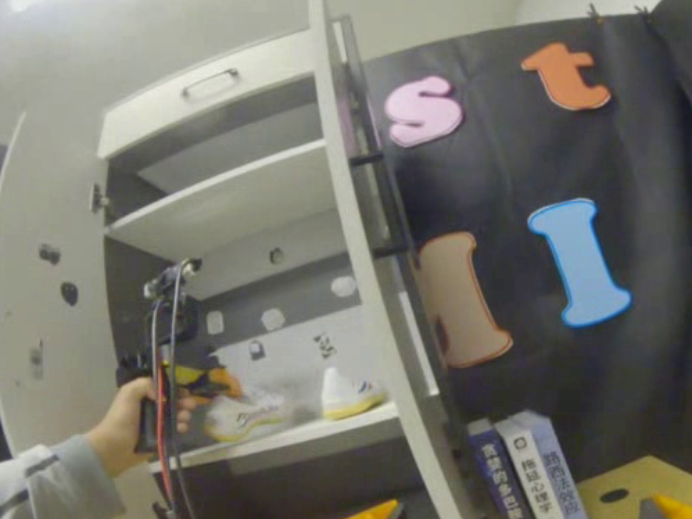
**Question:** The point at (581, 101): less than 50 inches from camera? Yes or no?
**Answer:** yes

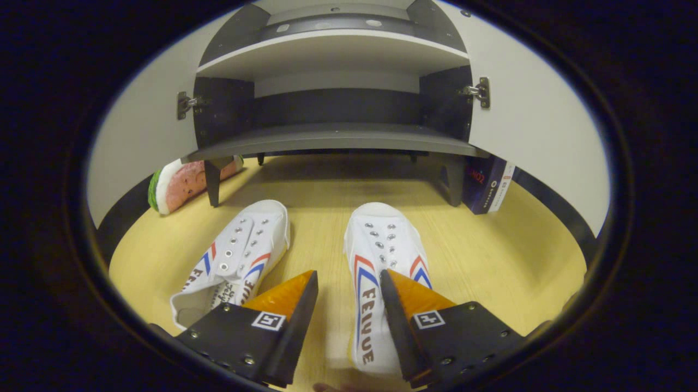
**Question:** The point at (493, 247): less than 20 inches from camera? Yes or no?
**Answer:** yes

